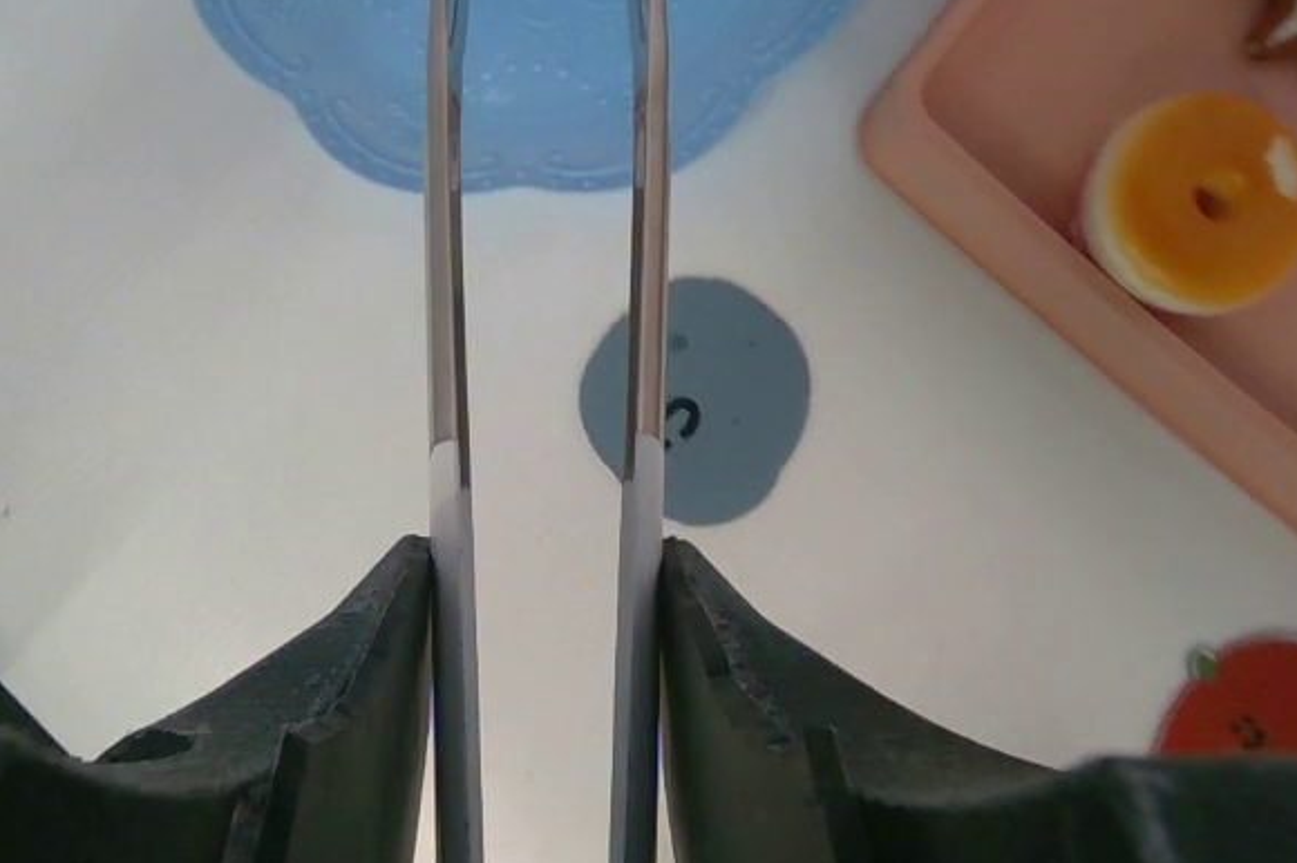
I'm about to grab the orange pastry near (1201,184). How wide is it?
2.7 inches
